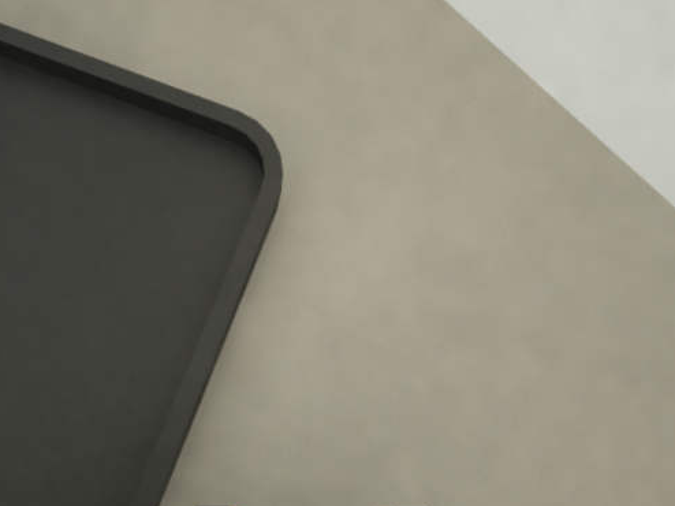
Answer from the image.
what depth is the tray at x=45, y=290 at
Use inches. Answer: 6.6in
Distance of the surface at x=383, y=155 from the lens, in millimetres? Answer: 193mm
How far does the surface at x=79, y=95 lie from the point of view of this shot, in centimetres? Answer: 18.3cm
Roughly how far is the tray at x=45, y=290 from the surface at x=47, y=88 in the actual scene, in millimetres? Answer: 58mm
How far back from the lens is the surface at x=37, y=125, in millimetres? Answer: 179mm
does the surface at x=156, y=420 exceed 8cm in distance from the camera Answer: Yep
